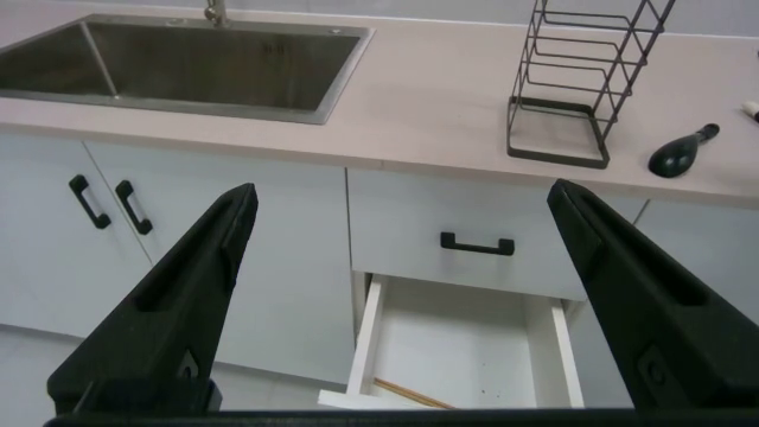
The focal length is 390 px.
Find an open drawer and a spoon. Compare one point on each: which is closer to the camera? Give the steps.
Open drawer: pixel (469, 350), depth ≈ 72.5 cm
Spoon: pixel (682, 148), depth ≈ 44.6 cm
Comparison: 44.6 < 72.5
Answer: spoon
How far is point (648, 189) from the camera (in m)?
0.439
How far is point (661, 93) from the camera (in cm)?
62.8
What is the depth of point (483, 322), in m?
0.766
